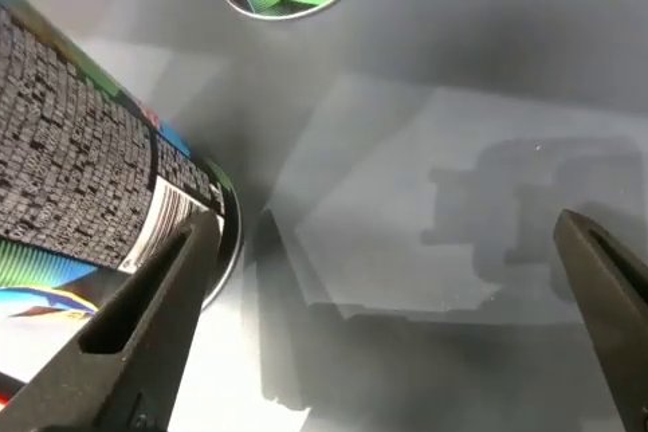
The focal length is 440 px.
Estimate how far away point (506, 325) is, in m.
0.125
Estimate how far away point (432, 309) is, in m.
0.130
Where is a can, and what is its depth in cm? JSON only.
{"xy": [66, 180], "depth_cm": 8.7}
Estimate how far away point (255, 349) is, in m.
0.136
